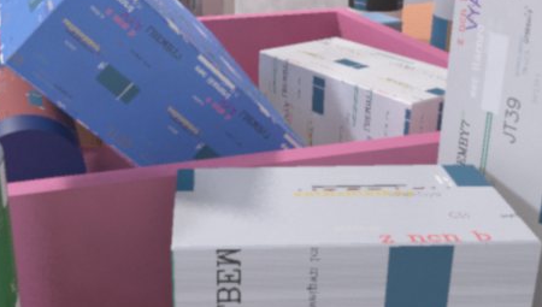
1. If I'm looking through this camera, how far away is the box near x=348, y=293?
Its depth is about 0.255m.
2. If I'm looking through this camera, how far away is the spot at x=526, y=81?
Its depth is about 0.290m.
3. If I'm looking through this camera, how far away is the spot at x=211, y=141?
Its depth is about 0.351m.
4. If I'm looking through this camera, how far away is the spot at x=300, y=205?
Its depth is about 0.274m.
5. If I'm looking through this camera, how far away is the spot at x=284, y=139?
Its depth is about 0.365m.
